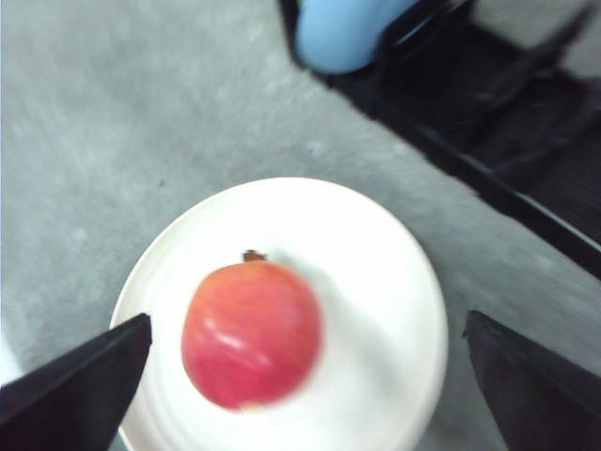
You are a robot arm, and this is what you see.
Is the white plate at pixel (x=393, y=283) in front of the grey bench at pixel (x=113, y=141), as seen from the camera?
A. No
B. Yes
B. Yes
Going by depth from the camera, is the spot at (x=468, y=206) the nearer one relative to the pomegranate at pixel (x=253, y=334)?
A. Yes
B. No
B. No
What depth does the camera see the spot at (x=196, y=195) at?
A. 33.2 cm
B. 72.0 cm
A. 33.2 cm
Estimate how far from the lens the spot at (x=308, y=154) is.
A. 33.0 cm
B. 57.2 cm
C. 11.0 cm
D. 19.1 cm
A. 33.0 cm
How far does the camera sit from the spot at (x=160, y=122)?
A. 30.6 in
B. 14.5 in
B. 14.5 in
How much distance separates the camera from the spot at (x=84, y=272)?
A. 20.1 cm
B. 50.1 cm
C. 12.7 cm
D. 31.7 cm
D. 31.7 cm
